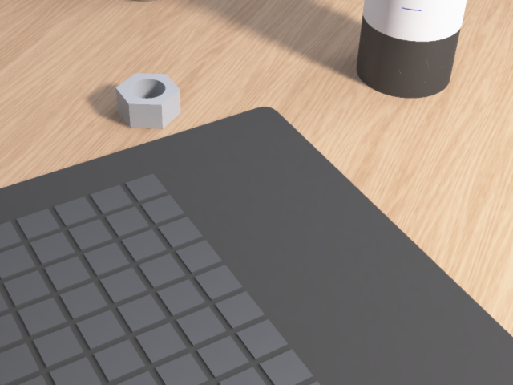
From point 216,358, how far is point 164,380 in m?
0.023

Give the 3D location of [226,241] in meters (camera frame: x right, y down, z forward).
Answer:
(-0.014, 0.023, 0.416)

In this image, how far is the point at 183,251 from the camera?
0.408 metres

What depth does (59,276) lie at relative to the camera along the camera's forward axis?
393 mm

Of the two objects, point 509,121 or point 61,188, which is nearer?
point 61,188

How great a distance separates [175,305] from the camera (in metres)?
0.382

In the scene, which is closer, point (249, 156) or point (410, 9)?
point (249, 156)

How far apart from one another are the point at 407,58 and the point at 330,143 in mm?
72

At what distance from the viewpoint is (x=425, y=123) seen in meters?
0.516

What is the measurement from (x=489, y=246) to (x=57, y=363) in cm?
21.7

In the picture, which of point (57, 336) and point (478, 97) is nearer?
point (57, 336)

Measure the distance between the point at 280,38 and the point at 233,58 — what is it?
0.132ft

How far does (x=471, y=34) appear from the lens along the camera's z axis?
0.599 meters

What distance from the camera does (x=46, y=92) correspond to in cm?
52.8

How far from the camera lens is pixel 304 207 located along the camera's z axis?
17.17 inches

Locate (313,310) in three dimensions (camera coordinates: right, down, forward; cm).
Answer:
(2.5, 5.2, 38.3)

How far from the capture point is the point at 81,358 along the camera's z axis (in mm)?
359
